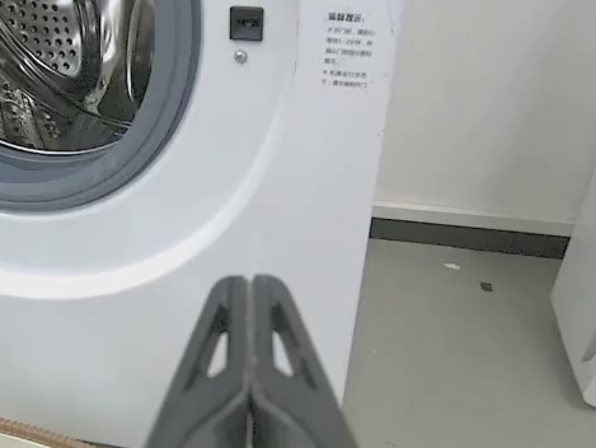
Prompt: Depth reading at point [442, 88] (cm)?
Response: 92.7 centimeters

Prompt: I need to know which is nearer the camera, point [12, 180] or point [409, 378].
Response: point [12, 180]

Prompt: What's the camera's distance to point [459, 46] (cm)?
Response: 89.5 centimeters

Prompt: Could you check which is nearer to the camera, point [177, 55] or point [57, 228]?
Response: point [177, 55]

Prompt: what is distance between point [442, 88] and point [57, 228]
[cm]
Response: 61.1 centimeters

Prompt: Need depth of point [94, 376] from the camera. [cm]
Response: 59.0 centimeters

